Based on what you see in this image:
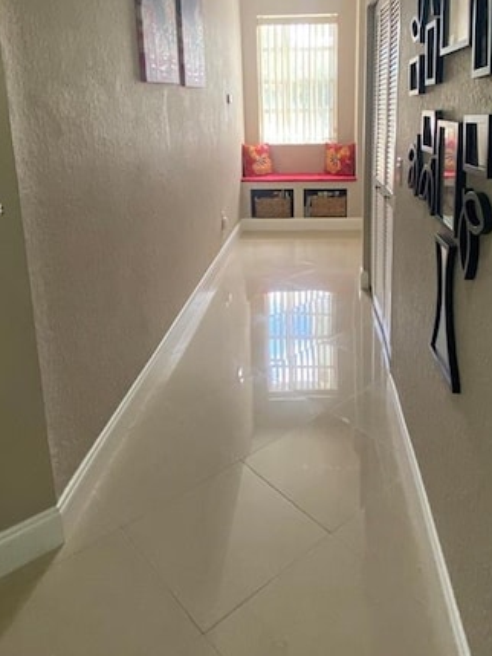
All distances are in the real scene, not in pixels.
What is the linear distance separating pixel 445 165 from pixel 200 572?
1.42 metres

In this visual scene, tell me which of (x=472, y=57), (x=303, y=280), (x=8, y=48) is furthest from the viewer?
(x=303, y=280)

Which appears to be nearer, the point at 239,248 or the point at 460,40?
the point at 460,40

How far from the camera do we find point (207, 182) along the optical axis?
3858mm

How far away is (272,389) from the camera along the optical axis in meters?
2.64

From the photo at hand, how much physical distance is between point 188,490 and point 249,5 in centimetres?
511

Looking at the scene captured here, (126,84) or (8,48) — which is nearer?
(8,48)

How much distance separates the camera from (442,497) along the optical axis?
5.12 ft

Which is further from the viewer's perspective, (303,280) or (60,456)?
(303,280)

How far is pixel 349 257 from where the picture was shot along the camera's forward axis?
15.1ft

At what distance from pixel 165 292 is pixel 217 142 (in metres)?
1.86

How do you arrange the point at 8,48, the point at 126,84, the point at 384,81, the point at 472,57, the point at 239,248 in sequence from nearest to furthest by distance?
the point at 472,57, the point at 8,48, the point at 126,84, the point at 384,81, the point at 239,248

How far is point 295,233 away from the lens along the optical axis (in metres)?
5.47

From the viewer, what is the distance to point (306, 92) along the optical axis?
5222mm

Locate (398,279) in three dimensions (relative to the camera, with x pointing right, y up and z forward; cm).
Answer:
(73, 25, 225)

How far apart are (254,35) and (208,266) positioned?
9.89ft

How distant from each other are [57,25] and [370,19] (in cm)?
221

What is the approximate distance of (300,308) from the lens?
11.7 ft

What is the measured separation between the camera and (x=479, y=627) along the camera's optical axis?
1.27 m

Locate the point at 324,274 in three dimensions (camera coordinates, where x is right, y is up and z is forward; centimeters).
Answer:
(70, 51, 418)

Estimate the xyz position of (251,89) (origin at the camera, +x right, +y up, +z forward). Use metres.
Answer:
(0.06, 2.87, 5.30)

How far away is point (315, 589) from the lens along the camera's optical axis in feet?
5.32

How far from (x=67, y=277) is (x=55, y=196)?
0.29 metres
